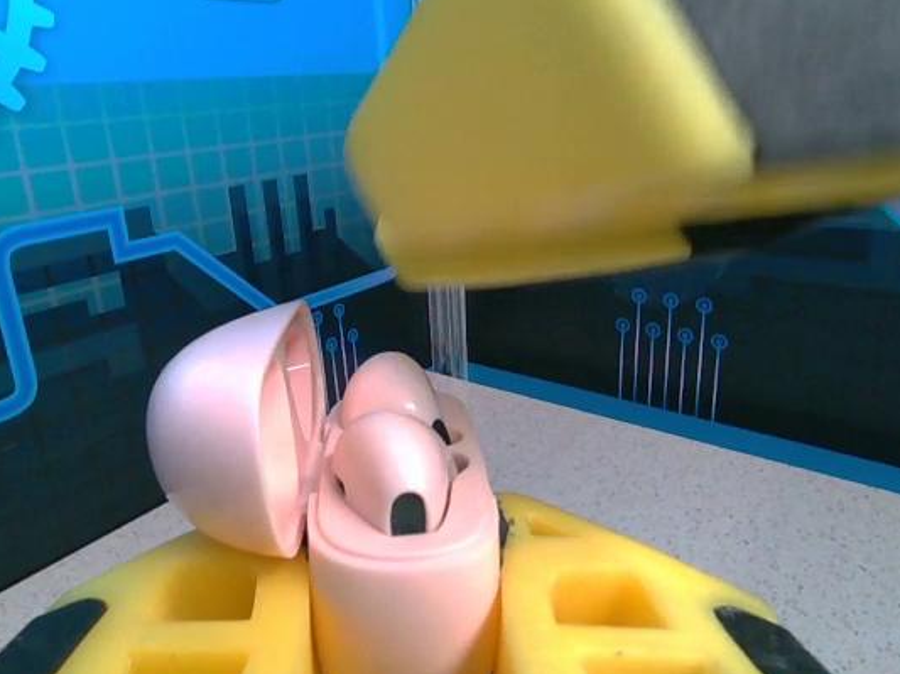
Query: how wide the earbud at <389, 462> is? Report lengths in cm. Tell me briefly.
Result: The width of the earbud at <389, 462> is 1.2 centimeters.
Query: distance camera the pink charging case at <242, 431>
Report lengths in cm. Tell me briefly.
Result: The pink charging case at <242, 431> has a depth from the camera of 6.4 centimeters.
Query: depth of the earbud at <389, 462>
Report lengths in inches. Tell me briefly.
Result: The camera sees the earbud at <389, 462> at a depth of 2.6 inches.
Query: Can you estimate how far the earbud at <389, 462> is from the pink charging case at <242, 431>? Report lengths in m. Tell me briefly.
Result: Straight-line distance, the pink charging case at <242, 431> to the earbud at <389, 462>: 0.015 meters.
